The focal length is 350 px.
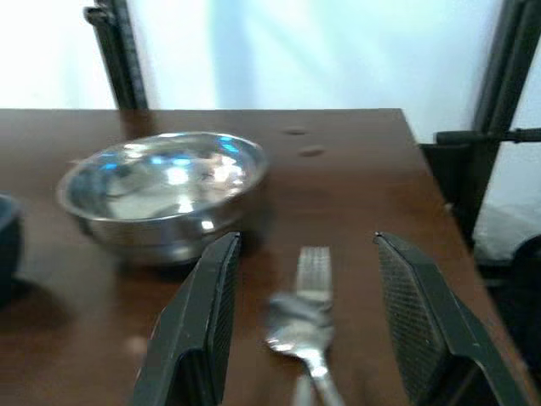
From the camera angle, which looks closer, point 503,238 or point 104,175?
point 104,175

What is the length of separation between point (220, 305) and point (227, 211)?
15.4 cm

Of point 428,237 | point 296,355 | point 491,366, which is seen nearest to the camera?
point 491,366

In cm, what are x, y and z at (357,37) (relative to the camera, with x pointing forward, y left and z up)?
(78.8, -20.1, 38.3)

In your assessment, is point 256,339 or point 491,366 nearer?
point 491,366

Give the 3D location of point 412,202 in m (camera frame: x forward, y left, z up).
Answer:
(0.331, -0.137, 0.001)

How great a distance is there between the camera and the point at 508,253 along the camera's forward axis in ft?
2.973

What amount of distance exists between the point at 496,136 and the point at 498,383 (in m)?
0.837

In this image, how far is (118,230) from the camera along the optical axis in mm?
219

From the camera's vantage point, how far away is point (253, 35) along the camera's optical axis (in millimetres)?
816

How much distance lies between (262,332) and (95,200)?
0.540 ft

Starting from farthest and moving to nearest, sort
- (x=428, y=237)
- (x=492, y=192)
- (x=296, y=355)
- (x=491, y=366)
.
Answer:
(x=492, y=192) → (x=428, y=237) → (x=296, y=355) → (x=491, y=366)

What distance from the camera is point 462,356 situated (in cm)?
6.4

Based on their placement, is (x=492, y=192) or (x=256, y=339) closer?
(x=256, y=339)

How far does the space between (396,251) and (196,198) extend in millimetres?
238

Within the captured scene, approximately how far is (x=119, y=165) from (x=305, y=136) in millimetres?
276

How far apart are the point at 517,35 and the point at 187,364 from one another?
31.98 inches

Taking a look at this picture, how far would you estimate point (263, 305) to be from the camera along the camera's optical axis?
0.740ft

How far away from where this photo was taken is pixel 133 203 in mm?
289

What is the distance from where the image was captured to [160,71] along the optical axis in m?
0.880

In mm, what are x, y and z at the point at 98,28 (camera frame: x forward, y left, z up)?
(763, 386, 391)

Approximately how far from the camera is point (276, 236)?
0.289m

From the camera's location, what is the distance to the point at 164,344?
0.067m
